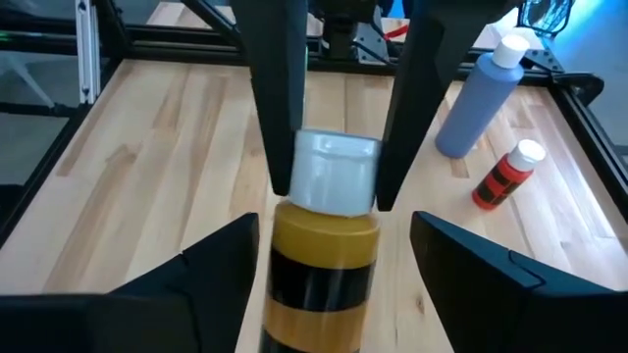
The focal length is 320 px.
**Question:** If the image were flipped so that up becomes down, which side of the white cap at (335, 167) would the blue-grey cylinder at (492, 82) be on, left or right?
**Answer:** right

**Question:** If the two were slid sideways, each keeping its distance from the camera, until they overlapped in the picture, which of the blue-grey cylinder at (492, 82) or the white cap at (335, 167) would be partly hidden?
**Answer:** the blue-grey cylinder

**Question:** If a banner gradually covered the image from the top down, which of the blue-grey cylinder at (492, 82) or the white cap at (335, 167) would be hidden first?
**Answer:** the blue-grey cylinder

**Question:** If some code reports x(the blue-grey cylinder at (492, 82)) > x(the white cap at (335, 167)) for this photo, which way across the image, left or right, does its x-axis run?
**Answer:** right

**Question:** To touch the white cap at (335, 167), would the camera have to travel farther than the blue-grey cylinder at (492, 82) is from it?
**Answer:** no

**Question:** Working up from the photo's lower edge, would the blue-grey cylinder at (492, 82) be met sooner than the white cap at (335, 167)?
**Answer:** no

